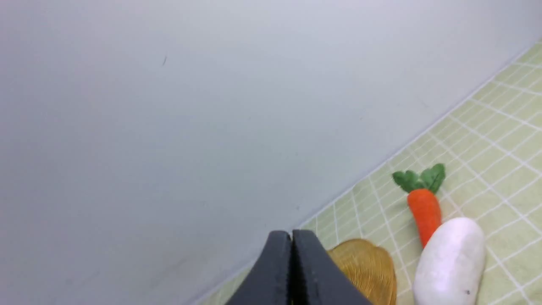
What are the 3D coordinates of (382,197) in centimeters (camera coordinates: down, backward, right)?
(6.6, -67.7, 18.2)

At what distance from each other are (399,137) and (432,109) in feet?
0.257

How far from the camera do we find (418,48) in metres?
0.696

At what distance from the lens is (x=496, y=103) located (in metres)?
0.635

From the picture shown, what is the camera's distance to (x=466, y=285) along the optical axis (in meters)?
0.367

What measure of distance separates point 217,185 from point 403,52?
17.38 inches

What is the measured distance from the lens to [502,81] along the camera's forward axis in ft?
2.228

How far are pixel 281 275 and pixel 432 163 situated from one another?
1.994 ft

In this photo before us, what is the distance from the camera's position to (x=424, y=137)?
2.418 feet

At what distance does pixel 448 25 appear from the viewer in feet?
2.243

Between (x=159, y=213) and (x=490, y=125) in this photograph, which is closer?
(x=490, y=125)

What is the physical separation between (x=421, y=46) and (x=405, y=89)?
0.081 meters

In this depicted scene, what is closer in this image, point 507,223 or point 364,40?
point 507,223

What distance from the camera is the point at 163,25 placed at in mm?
650

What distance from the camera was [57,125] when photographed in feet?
2.313

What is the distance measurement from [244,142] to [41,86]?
369mm

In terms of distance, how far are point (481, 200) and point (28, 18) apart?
73.8cm

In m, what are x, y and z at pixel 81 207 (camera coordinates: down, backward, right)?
(0.097, -0.785, -0.401)

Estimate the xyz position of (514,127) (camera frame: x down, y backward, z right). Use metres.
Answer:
(-0.046, -0.551, 0.336)

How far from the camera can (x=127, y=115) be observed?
0.709 metres

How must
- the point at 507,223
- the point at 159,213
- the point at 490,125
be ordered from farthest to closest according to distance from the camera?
the point at 159,213
the point at 490,125
the point at 507,223

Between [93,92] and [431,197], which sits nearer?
[431,197]

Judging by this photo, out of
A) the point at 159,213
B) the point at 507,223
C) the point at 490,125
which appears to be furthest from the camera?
the point at 159,213
